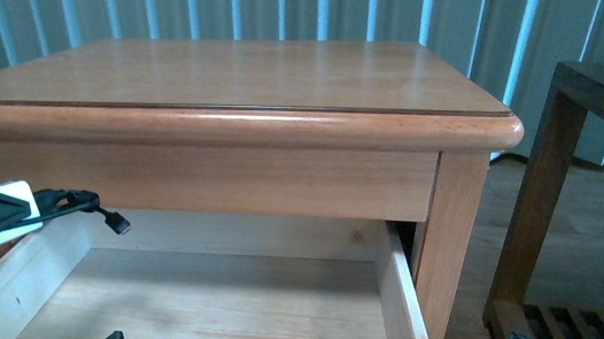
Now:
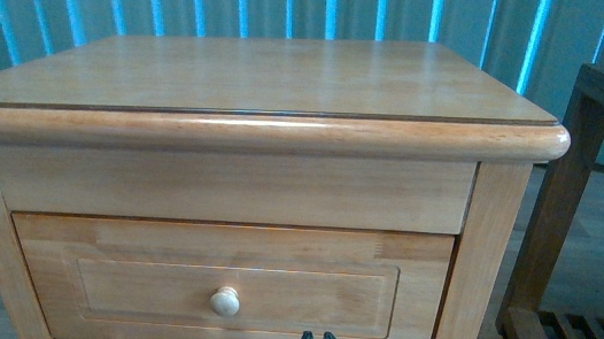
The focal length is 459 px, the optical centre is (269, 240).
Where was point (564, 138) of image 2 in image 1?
[517, 128]
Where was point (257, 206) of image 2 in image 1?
[233, 196]
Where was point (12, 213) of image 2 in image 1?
hidden
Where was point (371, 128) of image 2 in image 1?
[336, 120]
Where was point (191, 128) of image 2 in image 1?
[167, 122]
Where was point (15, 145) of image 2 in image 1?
[3, 140]
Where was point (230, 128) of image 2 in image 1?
[203, 121]
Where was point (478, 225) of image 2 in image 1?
[443, 212]
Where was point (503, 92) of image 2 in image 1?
[467, 87]
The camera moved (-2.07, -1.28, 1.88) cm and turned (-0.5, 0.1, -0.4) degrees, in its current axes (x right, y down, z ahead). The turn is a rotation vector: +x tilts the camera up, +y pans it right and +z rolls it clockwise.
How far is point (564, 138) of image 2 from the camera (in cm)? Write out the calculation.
In image 1: (517, 128)
Lens distortion: small
Corrected for the turn = (517, 128) rotated by (0.5, -0.1, 0.4) degrees = (517, 126)
Disparity in x = 517 − 564 = -47 px
Pixels from centre = 517 − 269 = 248 px
Depth = (focal length × move right − pixels from centre × move ahead) / disparity = (459 × (-2.07) − 248 × 1.88) / (-47) = (-950.13 − 466.24) / (-47) = -1416.37 / (-47) = 30.1 cm
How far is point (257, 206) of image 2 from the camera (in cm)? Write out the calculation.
In image 1: (233, 196)
Lens distortion: small
Corrected for the turn = (233, 196) rotated by (0.5, -0.1, 0.4) degrees = (232, 192)
Disparity in x = 232 − 257 = -25 px
Pixels from centre = 232 − 269 = -37 px
Depth = (focal length × move right − pixels from centre × move ahead) / disparity = (459 × (-2.07) − (-37) × 1.88) / (-25) = (-950.13 − (-69.56)) / (-25) = -880.57 / (-25) = 35.2 cm
